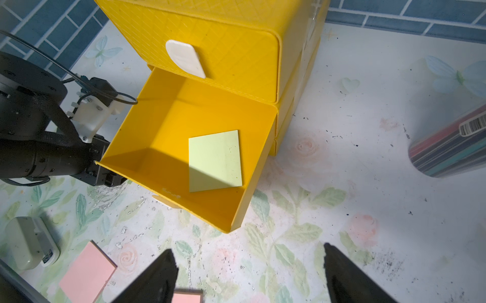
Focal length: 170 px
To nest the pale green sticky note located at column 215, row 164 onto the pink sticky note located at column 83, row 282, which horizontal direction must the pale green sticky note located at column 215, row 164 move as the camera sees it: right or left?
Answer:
left
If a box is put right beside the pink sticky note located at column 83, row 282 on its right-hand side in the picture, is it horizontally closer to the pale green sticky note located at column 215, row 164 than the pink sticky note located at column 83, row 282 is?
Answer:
yes
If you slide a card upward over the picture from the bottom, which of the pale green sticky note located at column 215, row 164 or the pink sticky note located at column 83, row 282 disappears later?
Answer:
the pale green sticky note
